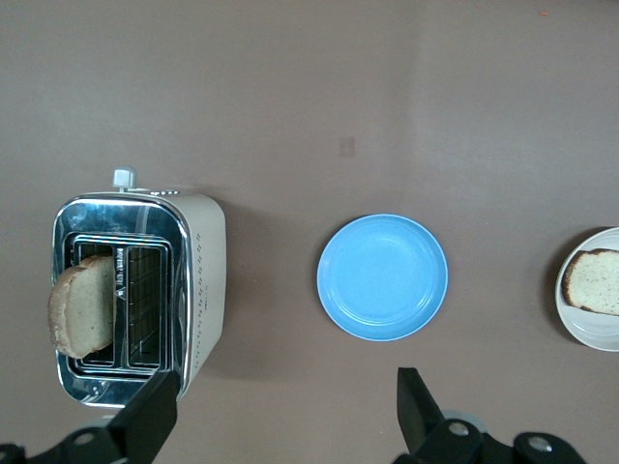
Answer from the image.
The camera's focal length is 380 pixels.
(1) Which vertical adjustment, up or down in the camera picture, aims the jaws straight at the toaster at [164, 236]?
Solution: up
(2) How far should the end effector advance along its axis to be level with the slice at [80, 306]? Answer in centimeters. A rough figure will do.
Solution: 22
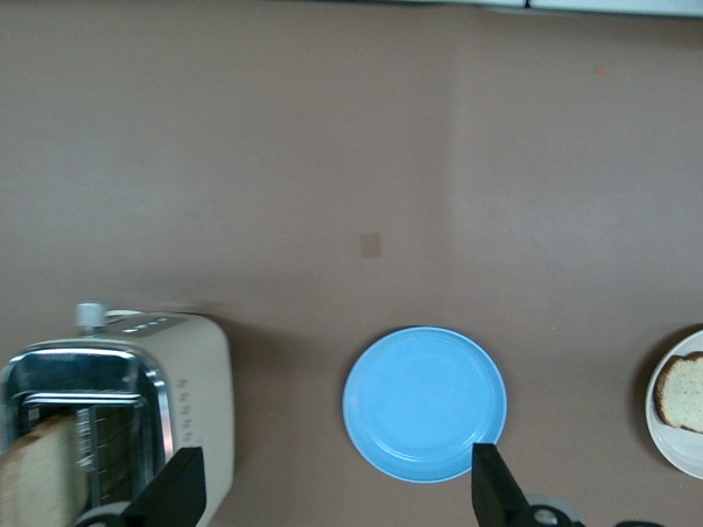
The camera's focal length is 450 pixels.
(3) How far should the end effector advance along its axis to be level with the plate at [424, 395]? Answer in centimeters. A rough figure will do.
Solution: 40
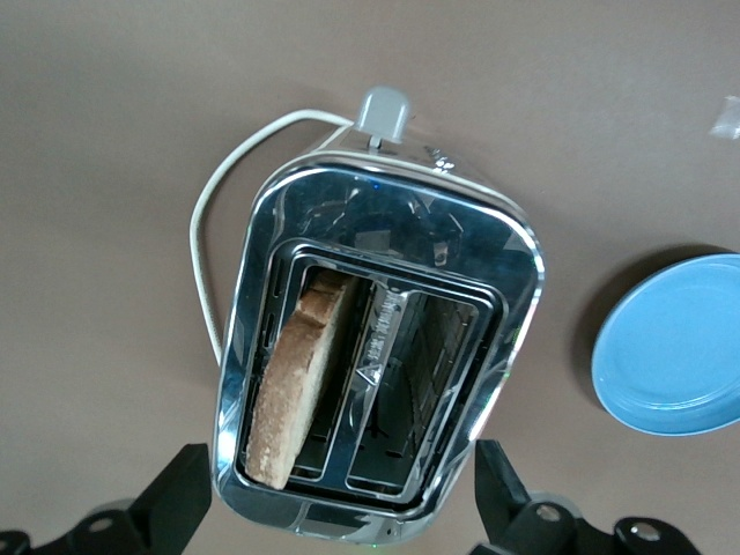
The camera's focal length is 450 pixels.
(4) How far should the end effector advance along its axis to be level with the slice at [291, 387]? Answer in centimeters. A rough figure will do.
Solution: 3
